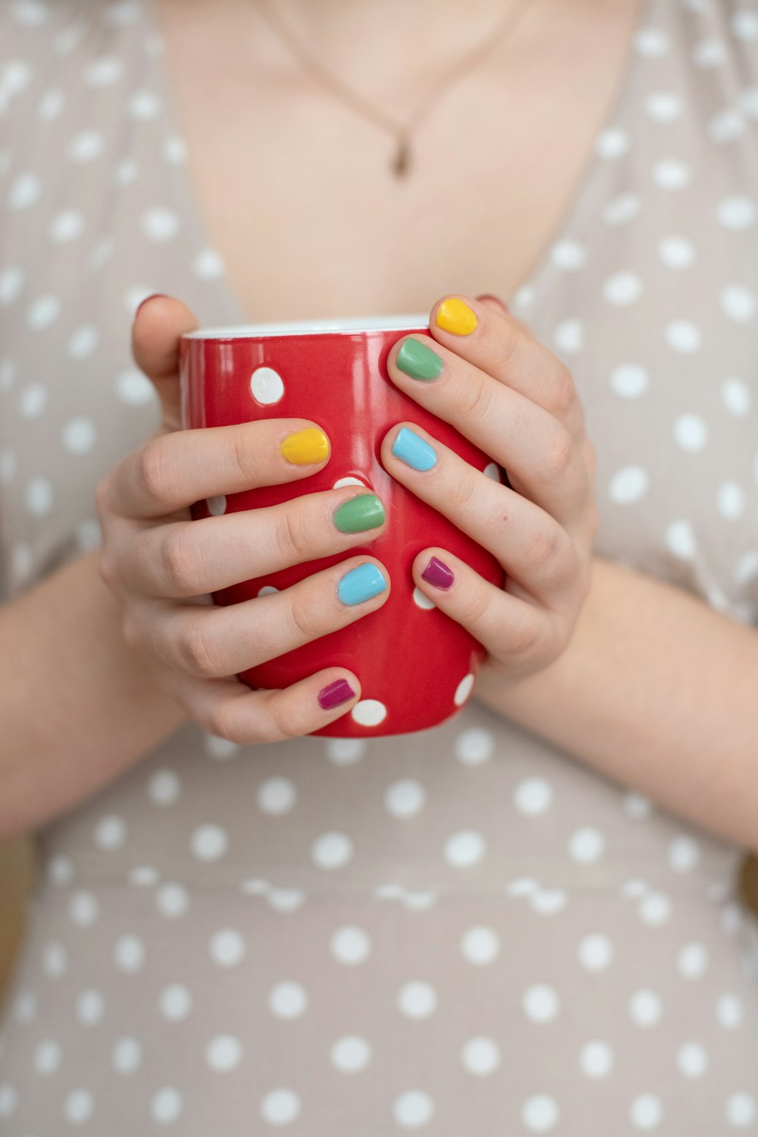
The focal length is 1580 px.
1. How far does the red ceramic mug at column 354, row 424 lie from the point of view of this shot?
It's roughly 40.5 cm from the lens.
2. Say whether pixel column 218, row 808 sits closer to the lens than pixel column 227, row 419 does.
no
3. Pixel column 630, row 479 — depth?
Close to 56.9 cm.
4. How far is pixel column 26, row 689 from where the picture was taken?
The camera is 54.8 cm from pixel column 26, row 689.
5. In the actual world, the red ceramic mug at column 354, row 424 is how far from pixel column 26, row 689?
Best guess: 20.0 cm.
